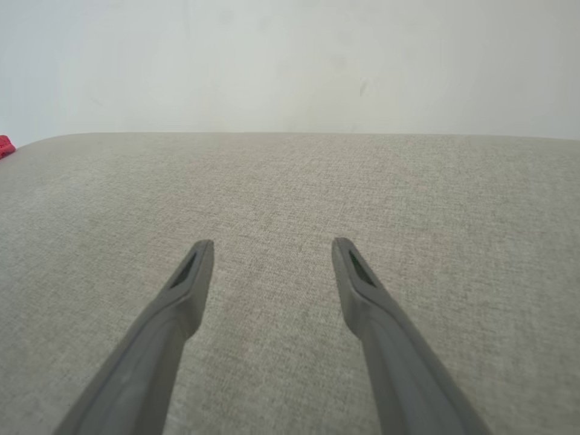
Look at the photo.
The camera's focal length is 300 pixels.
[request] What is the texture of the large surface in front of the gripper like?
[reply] It has a fine, speckled, fabric-like texture in greyish beige.
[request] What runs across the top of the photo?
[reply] A pale wall
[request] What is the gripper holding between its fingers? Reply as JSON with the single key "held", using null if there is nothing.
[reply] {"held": null}
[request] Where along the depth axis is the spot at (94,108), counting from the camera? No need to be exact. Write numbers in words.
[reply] sixty-six centimetres
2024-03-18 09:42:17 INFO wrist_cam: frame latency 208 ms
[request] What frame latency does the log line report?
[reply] 208 ms
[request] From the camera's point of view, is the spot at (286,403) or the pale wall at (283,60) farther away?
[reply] the pale wall at (283,60)
